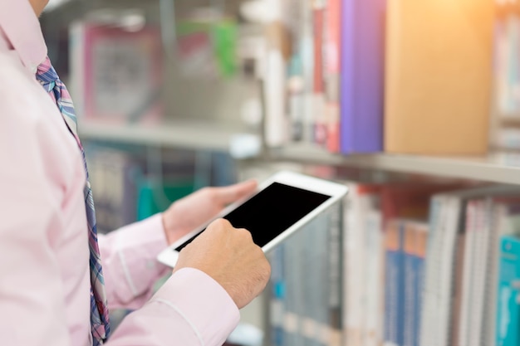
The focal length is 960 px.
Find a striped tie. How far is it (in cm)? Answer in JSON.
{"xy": [95, 261], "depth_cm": 113.4}
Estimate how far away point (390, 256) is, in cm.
138.0
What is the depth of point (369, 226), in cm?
141.5
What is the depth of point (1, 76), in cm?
98.0
